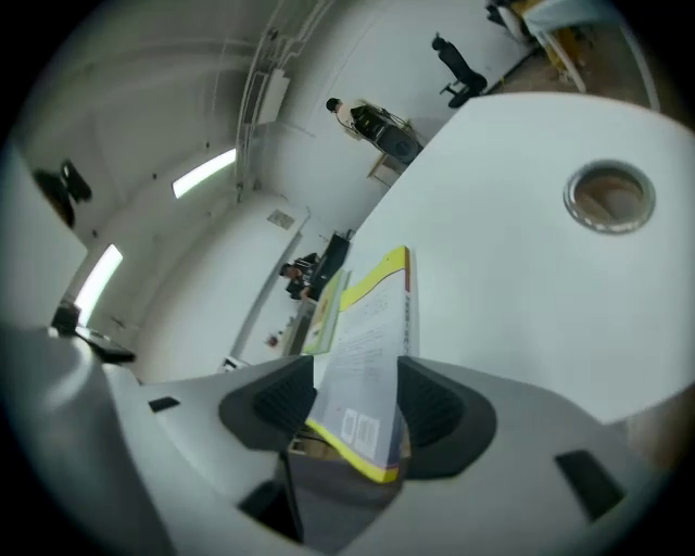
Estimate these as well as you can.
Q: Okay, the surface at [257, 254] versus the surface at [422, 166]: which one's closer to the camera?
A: the surface at [422, 166]
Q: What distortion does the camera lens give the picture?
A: A curved fisheye view with dark corners
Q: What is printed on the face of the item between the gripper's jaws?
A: It has small lines of text and pale box-shaped markings near the bottom, with yellow bands at the ends.
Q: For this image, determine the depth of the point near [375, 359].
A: 0.18 metres
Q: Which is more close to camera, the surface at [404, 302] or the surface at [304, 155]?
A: the surface at [404, 302]
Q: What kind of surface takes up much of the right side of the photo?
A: A smooth white tabletop
